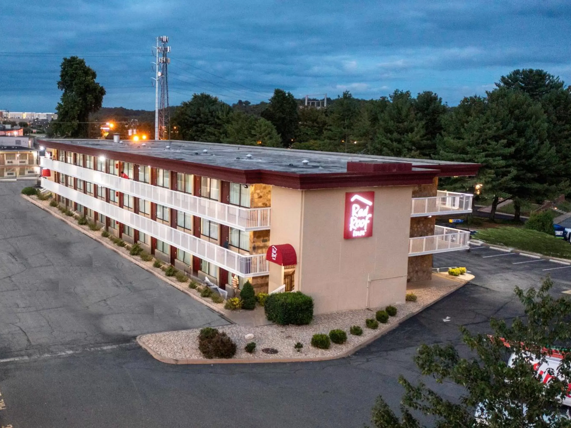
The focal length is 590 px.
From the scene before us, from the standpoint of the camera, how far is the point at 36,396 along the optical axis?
19381mm

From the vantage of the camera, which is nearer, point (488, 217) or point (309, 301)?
point (309, 301)

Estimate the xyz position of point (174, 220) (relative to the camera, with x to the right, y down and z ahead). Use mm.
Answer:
(-7261, 442, 38135)

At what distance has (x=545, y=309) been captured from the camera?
10256mm

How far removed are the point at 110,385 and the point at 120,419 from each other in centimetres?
265

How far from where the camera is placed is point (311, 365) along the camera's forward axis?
2354cm

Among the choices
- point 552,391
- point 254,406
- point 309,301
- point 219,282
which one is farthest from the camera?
point 219,282

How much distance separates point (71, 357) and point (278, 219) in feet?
38.1

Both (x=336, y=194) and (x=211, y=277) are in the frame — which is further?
(x=211, y=277)

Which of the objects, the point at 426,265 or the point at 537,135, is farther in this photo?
the point at 537,135

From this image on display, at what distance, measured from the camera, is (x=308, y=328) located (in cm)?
2710

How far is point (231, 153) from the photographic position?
4559 centimetres

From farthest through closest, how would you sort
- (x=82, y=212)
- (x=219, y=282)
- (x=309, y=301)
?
(x=82, y=212)
(x=219, y=282)
(x=309, y=301)

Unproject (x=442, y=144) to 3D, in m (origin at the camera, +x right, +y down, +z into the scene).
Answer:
(17.82, -7.88, 66.62)

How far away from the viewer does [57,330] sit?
26.1 m

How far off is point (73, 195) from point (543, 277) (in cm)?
3850

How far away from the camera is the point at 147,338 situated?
25311 millimetres

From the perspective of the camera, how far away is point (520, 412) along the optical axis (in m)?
9.87

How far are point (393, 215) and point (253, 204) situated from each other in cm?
737

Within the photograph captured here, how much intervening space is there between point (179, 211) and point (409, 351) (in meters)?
18.3

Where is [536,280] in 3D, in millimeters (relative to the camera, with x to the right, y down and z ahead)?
(16235, 4326, 38211)

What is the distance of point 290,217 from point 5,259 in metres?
20.6

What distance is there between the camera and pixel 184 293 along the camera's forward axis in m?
32.3
